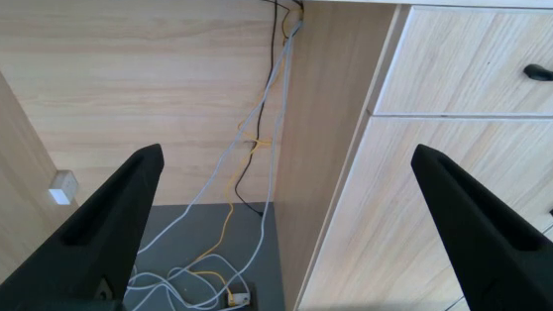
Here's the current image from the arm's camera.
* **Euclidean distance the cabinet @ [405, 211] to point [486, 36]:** 299 millimetres
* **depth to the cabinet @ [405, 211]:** 551 millimetres
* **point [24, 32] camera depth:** 775 millimetres
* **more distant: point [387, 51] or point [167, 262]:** point [167, 262]
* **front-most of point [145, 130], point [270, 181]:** point [145, 130]
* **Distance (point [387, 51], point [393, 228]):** 349 millimetres
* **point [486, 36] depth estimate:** 341 millimetres
